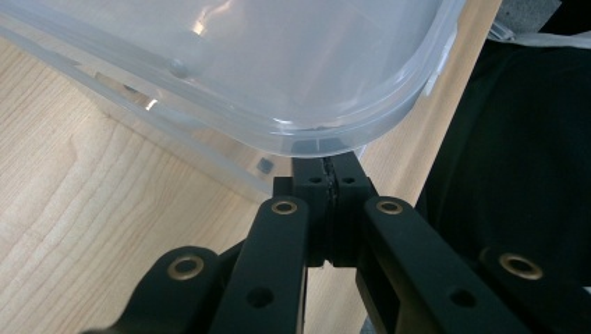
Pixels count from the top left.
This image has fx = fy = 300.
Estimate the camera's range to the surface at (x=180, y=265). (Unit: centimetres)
Roughly 6.2 centimetres from the viewpoint.
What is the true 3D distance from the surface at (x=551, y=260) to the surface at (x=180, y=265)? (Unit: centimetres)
About 27.3 centimetres.
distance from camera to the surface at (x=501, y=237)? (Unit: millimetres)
The depth is 245 millimetres.
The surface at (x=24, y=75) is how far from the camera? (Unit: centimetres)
It's 21.5 centimetres away.
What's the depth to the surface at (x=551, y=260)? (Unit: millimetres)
It's roughly 224 millimetres from the lens.
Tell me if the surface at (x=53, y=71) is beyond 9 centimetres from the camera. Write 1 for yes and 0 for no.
1
